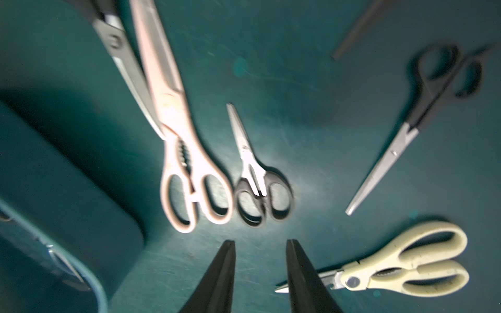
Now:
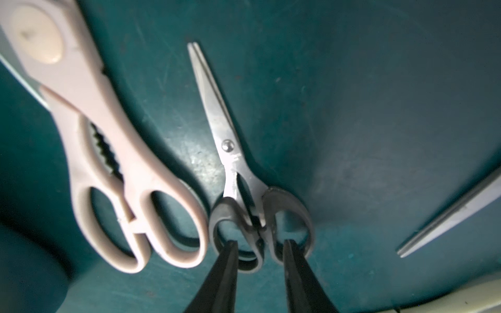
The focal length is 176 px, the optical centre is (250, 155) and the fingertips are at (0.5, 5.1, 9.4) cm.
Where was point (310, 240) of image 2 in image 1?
[292, 206]
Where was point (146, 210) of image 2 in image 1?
[202, 186]
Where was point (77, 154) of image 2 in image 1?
[171, 156]
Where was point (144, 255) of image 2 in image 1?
[195, 218]
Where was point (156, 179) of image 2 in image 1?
[210, 168]
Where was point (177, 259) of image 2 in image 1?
[215, 218]
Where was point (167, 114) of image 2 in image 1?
[215, 135]
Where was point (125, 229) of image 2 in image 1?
[187, 199]
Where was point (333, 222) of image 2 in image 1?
[304, 192]
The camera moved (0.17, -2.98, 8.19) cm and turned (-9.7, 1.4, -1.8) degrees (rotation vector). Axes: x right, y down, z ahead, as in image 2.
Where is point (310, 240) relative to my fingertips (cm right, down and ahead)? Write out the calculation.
Match in image 1: (292, 206)
Lens distortion: small
Corrected for the turn = (292, 206) rotated by (9.7, -1.4, 1.8) degrees = (285, 176)
Parallax in y = 176 − 240 = -64 px
Pixels from centre = 176 − 155 = 21 px
Depth = (focal length × move down − pixels from centre × move ahead) ÷ parallax = (176 × (-2.98) − 21 × 8.19) ÷ (-64) = (-524.48 − 171.99) ÷ (-64) = -696.47 ÷ (-64) = 10.9 cm
Right of the camera ≈ 3.7 cm
Down from the camera ≈ 5.0 cm
From the fingertips = (right, down, depth) − fingertips = (3.7, 5.0, 10.9) − (0.5, 5.1, 9.4) = (3.2, -0.1, 1.5) cm
Would closing now pinch that exact spot? maybe
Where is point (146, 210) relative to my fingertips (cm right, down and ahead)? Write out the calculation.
Match in image 1: (202, 186)
Lens distortion: small
Corrected for the turn = (202, 186) rotated by (9.7, -1.4, 1.8) degrees = (198, 154)
Parallax in y = 154 − 210 = -56 px
Pixels from centre = 154 − 155 = -1 px
Depth = (focal length × move down − pixels from centre × move ahead) ÷ parallax = (176 × (-2.98) − (-1) × 8.19) ÷ (-56) = (-524.48 − (-8.19)) ÷ (-56) = -516.29 ÷ (-56) = 9.2 cm
Right of the camera ≈ -5.5 cm
Down from the camera ≈ 2.7 cm
From the fingertips = (right, down, depth) − fingertips = (-5.5, 2.7, 9.2) − (0.5, 5.1, 9.4) = (-6.0, -2.4, -0.2) cm
Would closing now pinch that exact spot? no
